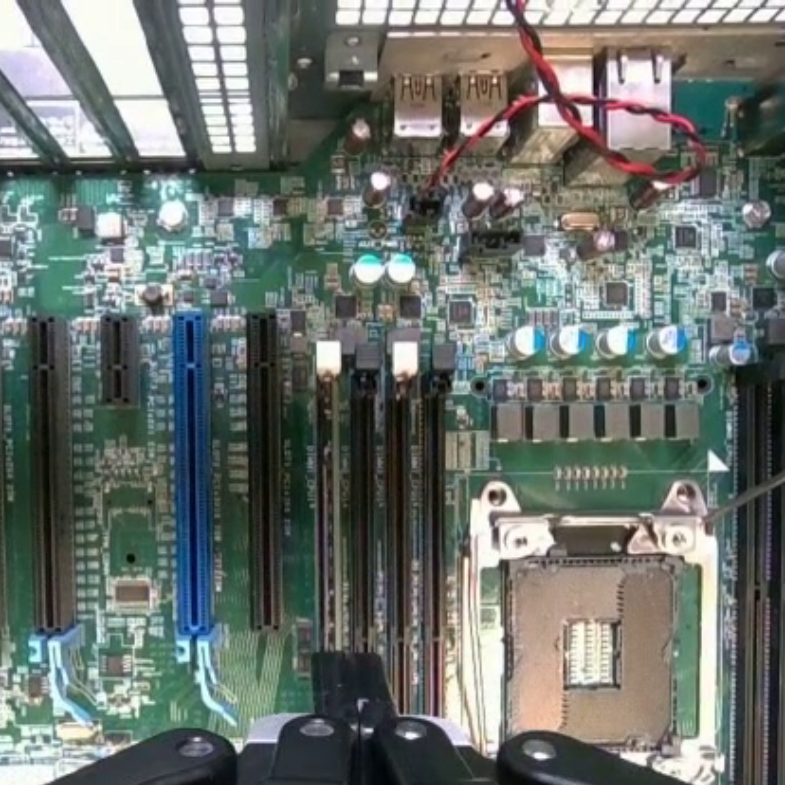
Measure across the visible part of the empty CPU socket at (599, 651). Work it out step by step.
Real size ≈ 4.8 cm
Edges: (511, 649), (672, 653)
Size in pixels = √((672 - 511)² + (653 - 649)²) = 161 px
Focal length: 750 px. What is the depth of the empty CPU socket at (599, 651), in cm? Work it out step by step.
Depth = focal length · real size / size in pixels = 750 · 4.8 / 161 = 22.4 cm
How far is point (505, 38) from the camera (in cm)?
18.2
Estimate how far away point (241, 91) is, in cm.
16.7
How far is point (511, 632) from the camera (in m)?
0.219
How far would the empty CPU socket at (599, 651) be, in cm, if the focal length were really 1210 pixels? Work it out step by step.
Depth = focal length · real size / size in pixels = 1210 · 4.8 / 161 = 36.1 cm
